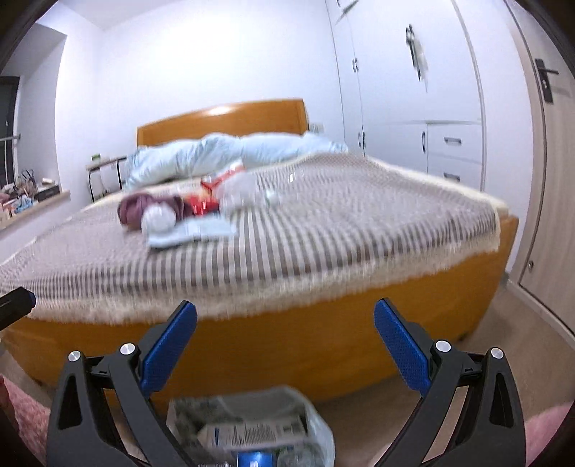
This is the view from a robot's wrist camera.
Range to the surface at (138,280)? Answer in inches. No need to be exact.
9 inches
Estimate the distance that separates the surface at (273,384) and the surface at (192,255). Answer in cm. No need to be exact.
25 centimetres
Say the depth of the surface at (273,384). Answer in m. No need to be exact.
0.32 metres
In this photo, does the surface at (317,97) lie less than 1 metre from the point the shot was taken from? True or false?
false
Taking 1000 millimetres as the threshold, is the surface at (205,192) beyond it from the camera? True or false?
false
